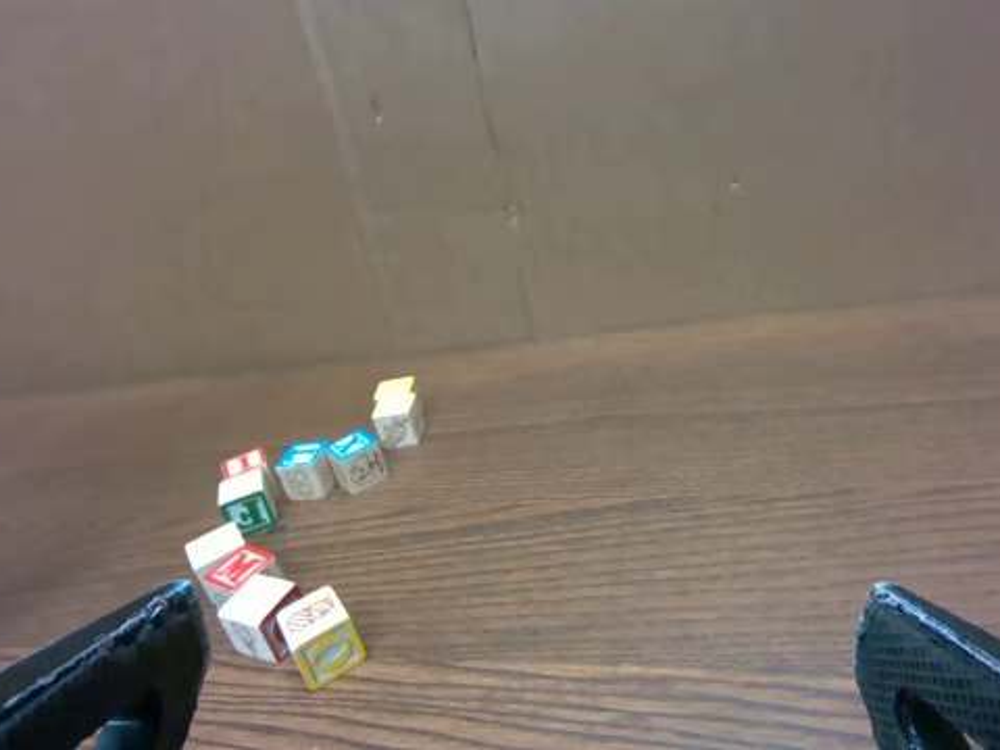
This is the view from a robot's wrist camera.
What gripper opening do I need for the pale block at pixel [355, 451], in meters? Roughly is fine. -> 0.03 m.
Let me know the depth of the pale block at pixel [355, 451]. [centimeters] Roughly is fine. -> 47 cm.
